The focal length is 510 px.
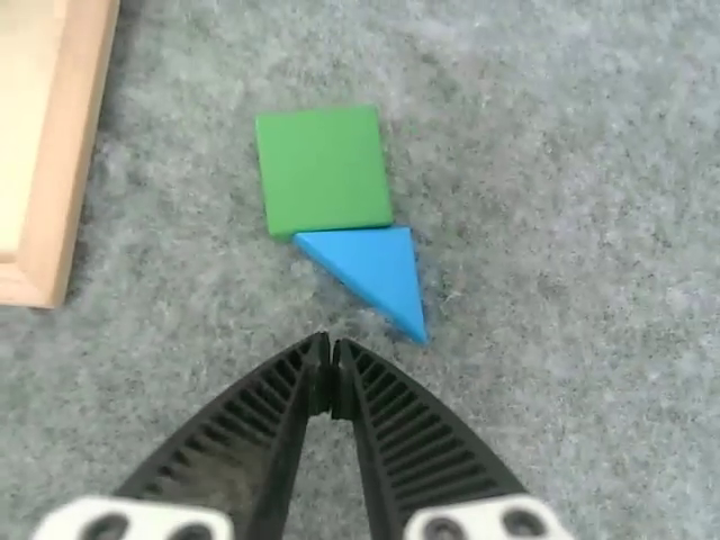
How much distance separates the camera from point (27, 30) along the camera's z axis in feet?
0.450

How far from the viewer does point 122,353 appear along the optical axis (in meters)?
0.134

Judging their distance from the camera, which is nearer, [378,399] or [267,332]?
[378,399]

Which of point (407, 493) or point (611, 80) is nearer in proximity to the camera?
point (407, 493)

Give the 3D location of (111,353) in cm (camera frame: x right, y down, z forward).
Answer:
(-6.8, 2.2, 13.3)

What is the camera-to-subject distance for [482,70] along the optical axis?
0.179 meters

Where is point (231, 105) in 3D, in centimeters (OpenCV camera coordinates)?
(-4.2, -5.0, 15.4)

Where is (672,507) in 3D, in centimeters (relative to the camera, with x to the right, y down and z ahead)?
(10.2, 8.0, 17.1)

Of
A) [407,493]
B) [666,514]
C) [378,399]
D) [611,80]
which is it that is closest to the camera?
[407,493]

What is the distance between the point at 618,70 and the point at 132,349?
0.641 ft

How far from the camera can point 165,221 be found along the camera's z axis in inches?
5.62

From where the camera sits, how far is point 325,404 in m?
0.123

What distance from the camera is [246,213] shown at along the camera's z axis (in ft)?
0.490

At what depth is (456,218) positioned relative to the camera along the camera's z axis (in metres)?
0.167

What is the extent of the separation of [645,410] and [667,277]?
0.049 m

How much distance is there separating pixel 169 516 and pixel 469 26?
0.574ft

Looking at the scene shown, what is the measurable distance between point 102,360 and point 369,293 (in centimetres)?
7.2

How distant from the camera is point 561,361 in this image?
169 millimetres

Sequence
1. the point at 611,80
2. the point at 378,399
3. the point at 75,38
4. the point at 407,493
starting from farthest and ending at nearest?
the point at 611,80, the point at 75,38, the point at 378,399, the point at 407,493

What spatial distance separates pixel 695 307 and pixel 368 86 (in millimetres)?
144

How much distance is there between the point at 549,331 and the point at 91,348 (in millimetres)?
137

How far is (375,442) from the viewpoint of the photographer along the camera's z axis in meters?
0.093

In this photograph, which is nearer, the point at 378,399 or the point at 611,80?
the point at 378,399
